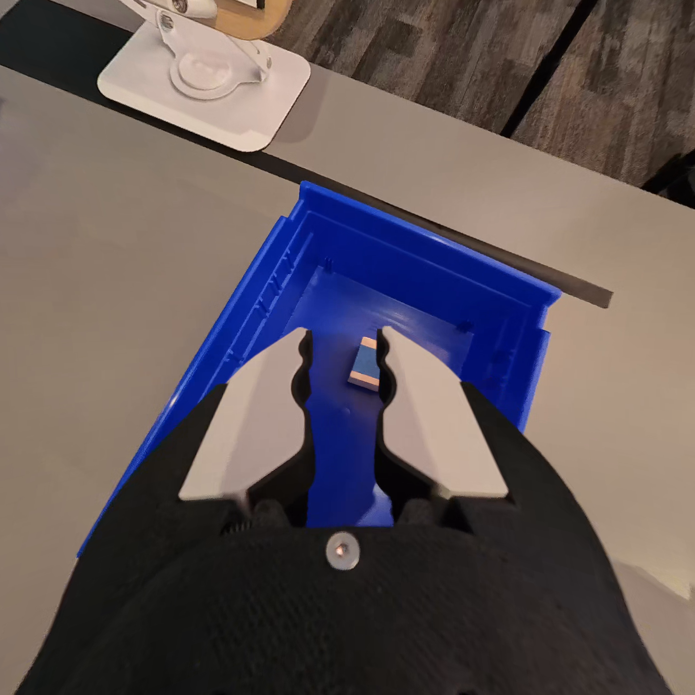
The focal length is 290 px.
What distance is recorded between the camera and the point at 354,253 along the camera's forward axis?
27.3 centimetres

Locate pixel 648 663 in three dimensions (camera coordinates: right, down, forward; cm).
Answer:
(4.3, 4.5, 4.2)

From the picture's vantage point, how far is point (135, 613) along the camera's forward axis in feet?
0.14

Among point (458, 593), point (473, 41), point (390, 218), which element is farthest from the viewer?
point (473, 41)

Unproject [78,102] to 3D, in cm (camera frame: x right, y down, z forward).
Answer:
(-32.4, -29.4, 35.1)

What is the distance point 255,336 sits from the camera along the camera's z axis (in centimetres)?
24.6

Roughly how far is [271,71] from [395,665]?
0.53m

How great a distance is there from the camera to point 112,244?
31.3 cm

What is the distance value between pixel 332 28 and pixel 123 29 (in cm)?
151.0

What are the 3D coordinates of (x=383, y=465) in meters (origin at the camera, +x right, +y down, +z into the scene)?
(0.009, 0.029, 0.072)

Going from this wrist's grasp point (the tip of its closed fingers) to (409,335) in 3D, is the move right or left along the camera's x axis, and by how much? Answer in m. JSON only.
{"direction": "right", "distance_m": 0.066}

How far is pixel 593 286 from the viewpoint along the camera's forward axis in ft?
1.09

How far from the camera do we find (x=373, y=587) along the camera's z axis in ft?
0.15

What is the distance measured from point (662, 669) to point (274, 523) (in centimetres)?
42.1

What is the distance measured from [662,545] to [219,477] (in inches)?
16.34

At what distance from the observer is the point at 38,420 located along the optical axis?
27.0 centimetres

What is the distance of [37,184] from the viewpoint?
1.061 ft

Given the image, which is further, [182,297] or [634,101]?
[634,101]

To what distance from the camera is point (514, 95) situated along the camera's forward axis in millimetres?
1340

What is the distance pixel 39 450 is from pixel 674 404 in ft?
2.04

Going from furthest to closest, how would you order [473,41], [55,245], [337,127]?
[473,41]
[337,127]
[55,245]

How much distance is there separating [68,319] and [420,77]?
1716 mm

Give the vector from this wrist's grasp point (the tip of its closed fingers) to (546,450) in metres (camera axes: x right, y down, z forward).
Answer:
(0.197, 0.108, 0.143)

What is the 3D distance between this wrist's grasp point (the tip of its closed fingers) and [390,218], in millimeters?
122

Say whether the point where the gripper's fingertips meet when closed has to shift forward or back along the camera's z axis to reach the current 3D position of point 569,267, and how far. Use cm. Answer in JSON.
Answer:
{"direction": "forward", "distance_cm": 19.1}

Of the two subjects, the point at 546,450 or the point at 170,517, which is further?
the point at 546,450

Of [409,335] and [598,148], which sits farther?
[598,148]
